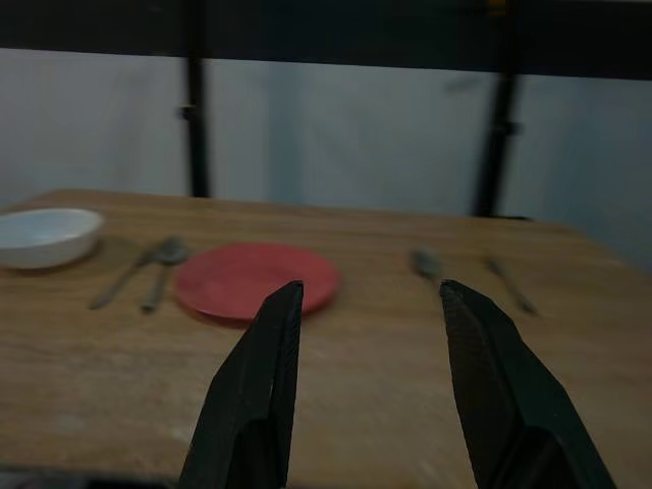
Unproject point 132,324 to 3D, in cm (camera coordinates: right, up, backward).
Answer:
(-20.7, -9.3, -44.3)

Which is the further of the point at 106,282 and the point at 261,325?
the point at 106,282

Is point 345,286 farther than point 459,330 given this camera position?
Yes

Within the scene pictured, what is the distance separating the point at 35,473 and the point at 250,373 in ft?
1.038

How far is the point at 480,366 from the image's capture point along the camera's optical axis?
0.080 meters

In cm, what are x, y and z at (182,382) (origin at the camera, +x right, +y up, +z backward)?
(-12.7, -12.9, -36.7)

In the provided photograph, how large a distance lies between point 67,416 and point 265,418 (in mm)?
346

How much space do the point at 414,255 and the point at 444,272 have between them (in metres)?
0.068

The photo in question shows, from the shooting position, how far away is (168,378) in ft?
1.214

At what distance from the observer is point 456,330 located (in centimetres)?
9.6

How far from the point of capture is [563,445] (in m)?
0.063

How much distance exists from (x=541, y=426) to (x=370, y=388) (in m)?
0.325

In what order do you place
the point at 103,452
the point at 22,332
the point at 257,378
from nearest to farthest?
the point at 257,378 < the point at 103,452 < the point at 22,332

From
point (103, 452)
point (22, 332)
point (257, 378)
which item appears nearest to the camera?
point (257, 378)

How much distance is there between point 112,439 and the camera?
0.310 metres

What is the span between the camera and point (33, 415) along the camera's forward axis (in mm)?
327

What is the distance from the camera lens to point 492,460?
7.3 cm

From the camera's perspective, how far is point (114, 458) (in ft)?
0.974

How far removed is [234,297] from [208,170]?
719 millimetres

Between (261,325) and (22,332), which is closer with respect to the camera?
(261,325)

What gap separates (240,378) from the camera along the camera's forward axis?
7.1cm

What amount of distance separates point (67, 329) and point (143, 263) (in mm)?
155

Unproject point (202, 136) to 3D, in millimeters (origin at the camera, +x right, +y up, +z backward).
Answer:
(-322, 266, -1079)
